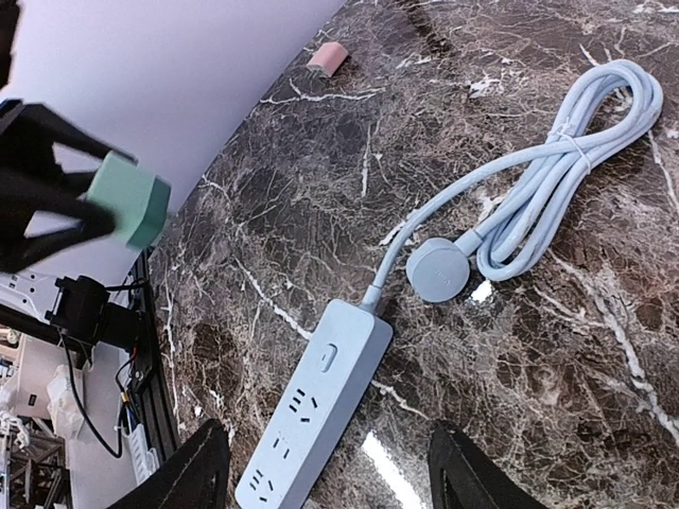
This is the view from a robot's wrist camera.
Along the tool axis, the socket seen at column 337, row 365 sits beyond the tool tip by 10.6 cm.
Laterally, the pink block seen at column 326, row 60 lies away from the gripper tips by 0.7 cm left.
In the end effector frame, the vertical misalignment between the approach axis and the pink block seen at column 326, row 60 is 13.0 cm up.
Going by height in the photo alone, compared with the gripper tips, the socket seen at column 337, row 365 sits higher.
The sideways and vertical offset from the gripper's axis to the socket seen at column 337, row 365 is 0.4 cm right and 6.8 cm down.
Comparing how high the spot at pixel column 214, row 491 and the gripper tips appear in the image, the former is lower.
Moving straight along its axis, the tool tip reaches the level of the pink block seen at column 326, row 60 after 42.2 cm.
